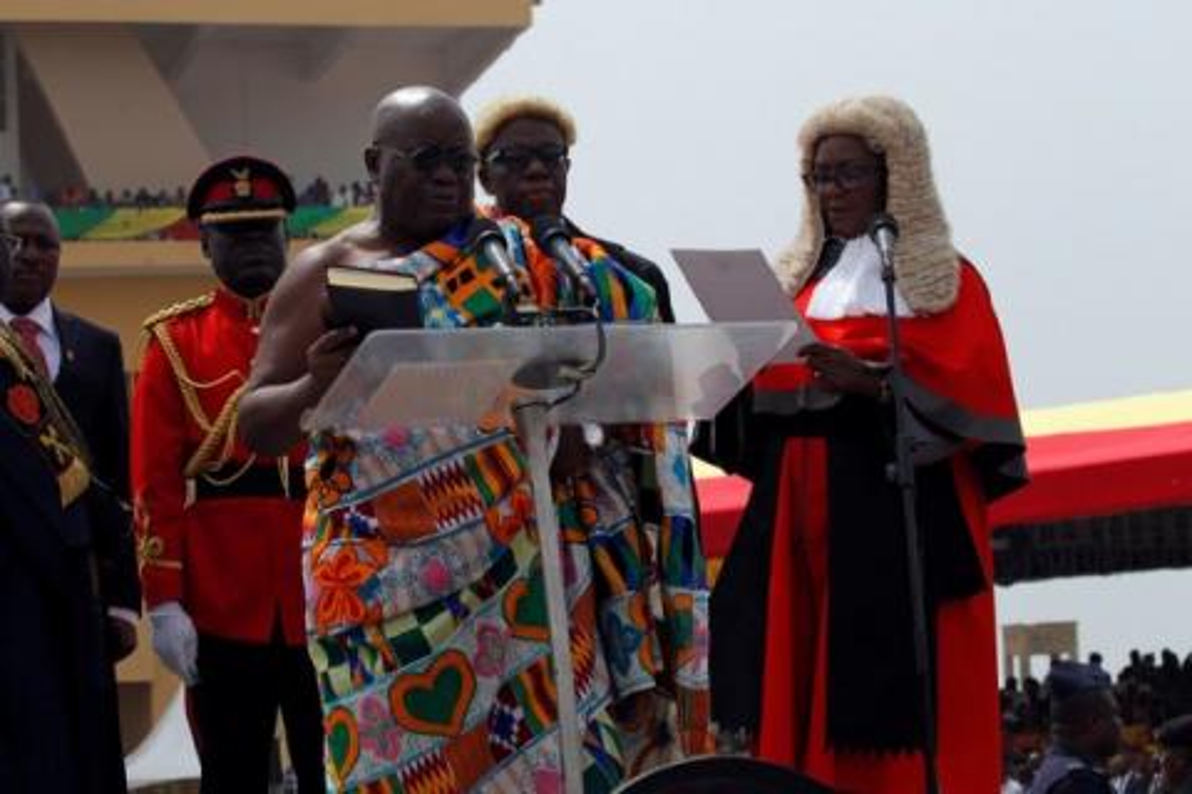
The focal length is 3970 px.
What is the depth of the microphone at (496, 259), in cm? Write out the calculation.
Opposite edges: (476, 215), (517, 306)
Real size parallel to the image plane: about 19.9 cm
Size in the image = sqrt((517 - 476)^2 + (306 - 215)^2) = 100 px
Depth = focal length * real size / size in the image = 3970 * 19.9 / 100 = 790.0 cm
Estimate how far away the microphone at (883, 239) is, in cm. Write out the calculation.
Opposite edges: (883, 212), (883, 265)
Real size parallel to the image plane: about 13.0 cm
Size in the image = 265 - 212 = 53 px
Depth = focal length * real size / size in the image = 3970 * 13.0 / 53 = 973.8 cm
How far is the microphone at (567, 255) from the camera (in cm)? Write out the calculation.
Opposite edges: (540, 217), (593, 305)
Real size parallel to the image plane: about 21.1 cm
Size in the image = sqrt((593 - 540)^2 + (305 - 217)^2) = 103 px
Depth = focal length * real size / size in the image = 3970 * 21.1 / 103 = 813.3 cm
